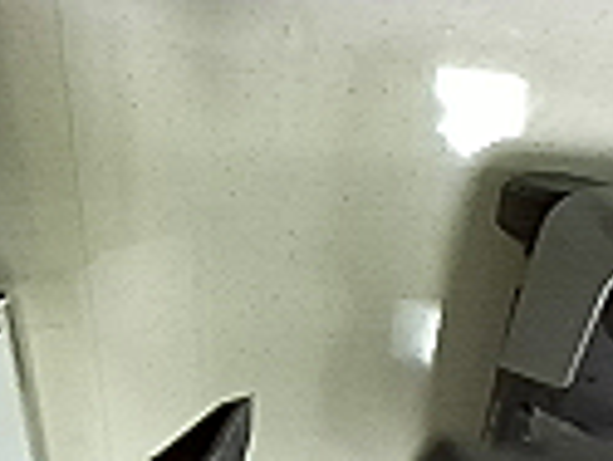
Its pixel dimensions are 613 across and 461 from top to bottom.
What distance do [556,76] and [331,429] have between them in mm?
641

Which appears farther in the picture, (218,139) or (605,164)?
(218,139)

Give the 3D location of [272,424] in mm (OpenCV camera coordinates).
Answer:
(-62, 357, 819)

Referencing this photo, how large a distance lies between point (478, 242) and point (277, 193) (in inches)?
11.95

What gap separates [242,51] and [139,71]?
14.5 cm

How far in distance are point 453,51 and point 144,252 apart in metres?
0.557

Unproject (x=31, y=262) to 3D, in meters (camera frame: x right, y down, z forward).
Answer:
(-0.454, 0.053, 0.753)

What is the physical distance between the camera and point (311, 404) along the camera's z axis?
2.455 feet

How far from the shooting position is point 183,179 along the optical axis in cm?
69.3

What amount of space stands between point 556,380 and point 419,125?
14.22 inches

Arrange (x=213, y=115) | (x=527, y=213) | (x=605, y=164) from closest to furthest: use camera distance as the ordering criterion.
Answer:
(x=527, y=213) < (x=605, y=164) < (x=213, y=115)

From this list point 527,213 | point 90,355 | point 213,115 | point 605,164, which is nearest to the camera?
point 527,213

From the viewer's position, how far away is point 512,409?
48.1cm

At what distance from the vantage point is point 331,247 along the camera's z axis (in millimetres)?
680

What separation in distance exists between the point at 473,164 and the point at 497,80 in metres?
0.116

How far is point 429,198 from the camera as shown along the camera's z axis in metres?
0.637

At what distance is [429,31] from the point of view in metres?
0.570

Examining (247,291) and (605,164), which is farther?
(247,291)

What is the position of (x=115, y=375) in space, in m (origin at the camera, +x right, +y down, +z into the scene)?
(-0.337, 0.256, 0.797)

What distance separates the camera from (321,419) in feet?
2.471

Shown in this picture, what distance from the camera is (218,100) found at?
662mm

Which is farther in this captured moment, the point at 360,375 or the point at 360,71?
the point at 360,375

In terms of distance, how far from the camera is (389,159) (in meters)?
0.631
